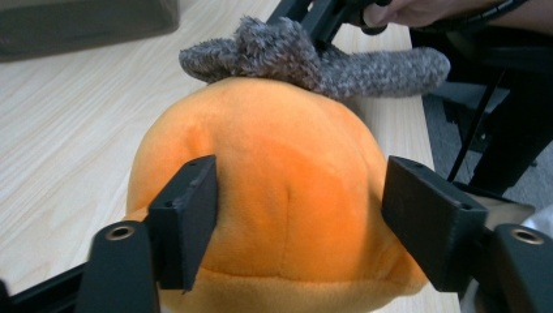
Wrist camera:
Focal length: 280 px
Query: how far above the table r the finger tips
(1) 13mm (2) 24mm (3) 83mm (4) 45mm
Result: 3
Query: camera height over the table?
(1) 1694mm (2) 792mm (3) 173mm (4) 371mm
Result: 3
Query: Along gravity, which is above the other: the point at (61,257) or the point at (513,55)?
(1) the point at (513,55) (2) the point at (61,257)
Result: 1
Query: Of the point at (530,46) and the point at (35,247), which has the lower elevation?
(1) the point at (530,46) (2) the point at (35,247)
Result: 2
